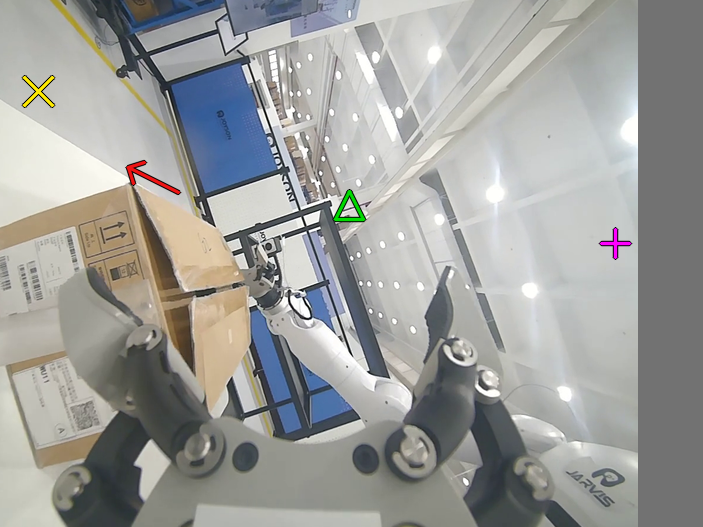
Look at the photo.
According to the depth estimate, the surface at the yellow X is 1.18 meters from the camera.
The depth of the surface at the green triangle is 6.39 meters.
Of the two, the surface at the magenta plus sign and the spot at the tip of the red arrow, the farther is the surface at the magenta plus sign.
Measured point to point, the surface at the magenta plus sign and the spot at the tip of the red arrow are 5.74 meters apart.
